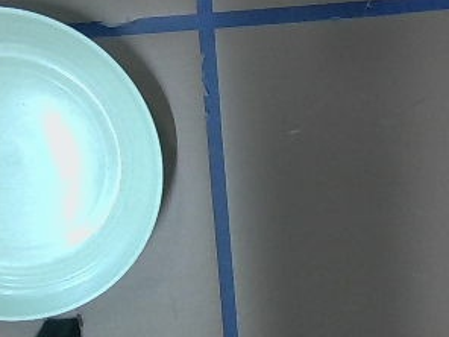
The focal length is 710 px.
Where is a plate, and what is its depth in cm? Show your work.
Position in the image: (3, 163)
Edge pixels: (0, 8), (0, 319)
Apparent size = 319 - 8 = 311 px
Real size: about 19.6 cm
Distance from the camera = focal length * real size / apparent size = 710 * 19.6 / 311 = 44.7 cm
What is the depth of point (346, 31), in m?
0.435
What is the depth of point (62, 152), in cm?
44.8
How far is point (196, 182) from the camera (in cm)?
45.8
